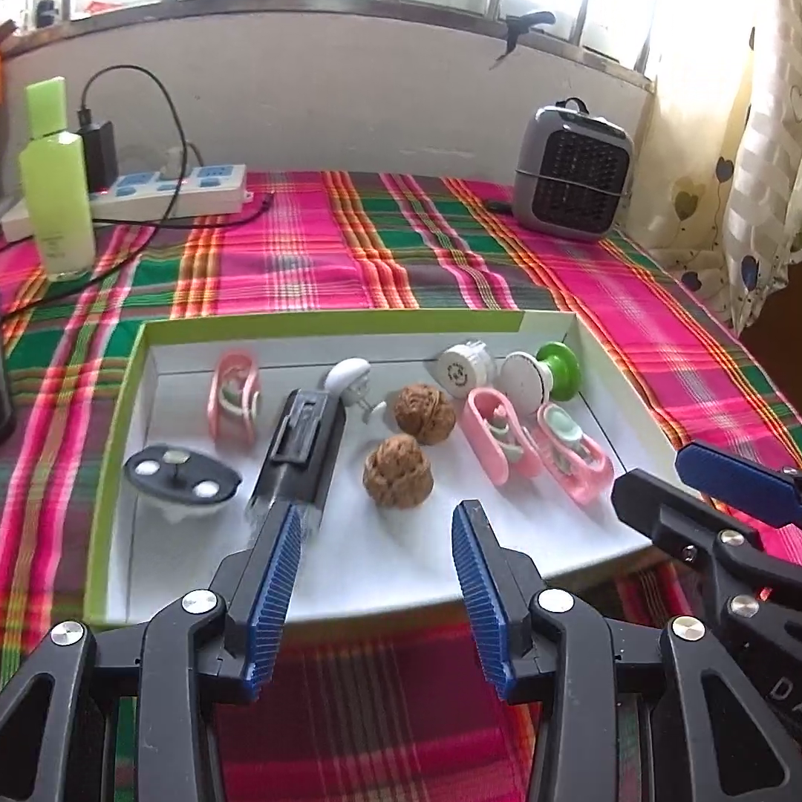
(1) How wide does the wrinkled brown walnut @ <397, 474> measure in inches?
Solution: 1.1 inches.
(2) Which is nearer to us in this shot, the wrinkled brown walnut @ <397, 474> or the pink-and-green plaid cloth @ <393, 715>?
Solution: The pink-and-green plaid cloth.
